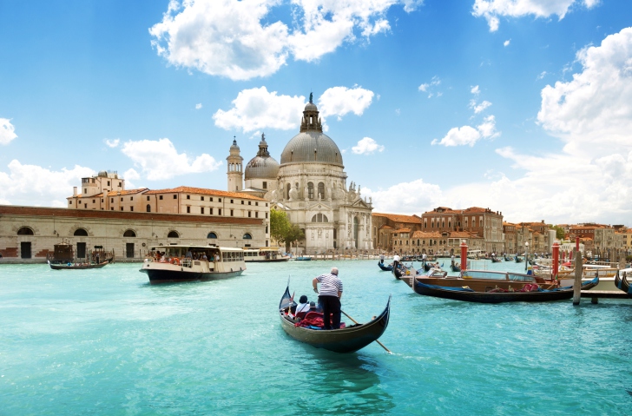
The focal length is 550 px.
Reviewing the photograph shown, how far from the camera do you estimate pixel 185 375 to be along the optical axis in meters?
10.4

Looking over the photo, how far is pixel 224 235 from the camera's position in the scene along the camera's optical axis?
172ft

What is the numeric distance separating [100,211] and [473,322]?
115 feet

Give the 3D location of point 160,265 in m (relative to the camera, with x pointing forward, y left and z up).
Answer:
(26.70, 7.57, -2.78)

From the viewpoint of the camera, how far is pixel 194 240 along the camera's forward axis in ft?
161

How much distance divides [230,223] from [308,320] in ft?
137

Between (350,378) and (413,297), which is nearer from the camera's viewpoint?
(350,378)

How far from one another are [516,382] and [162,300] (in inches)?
564

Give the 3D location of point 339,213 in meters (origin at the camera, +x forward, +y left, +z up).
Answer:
(79.31, -3.44, -0.75)

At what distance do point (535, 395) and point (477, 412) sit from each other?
1.47 metres

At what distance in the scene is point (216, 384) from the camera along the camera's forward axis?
9.88m

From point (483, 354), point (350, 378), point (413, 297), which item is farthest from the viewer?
point (413, 297)

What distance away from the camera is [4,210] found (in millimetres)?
39188

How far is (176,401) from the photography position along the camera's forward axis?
893 centimetres

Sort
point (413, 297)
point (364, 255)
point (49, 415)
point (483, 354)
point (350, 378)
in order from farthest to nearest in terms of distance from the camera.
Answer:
point (364, 255), point (413, 297), point (483, 354), point (350, 378), point (49, 415)

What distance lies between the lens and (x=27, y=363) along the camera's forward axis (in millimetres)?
11195

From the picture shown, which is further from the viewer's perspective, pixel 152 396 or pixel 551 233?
pixel 551 233

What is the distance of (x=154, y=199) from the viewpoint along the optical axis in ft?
177

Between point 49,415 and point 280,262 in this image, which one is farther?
point 280,262

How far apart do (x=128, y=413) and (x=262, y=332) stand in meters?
6.21

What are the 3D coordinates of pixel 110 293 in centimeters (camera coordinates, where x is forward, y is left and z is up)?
(2289, 855, -354)

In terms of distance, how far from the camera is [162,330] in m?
14.6

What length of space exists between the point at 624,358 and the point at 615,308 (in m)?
8.54
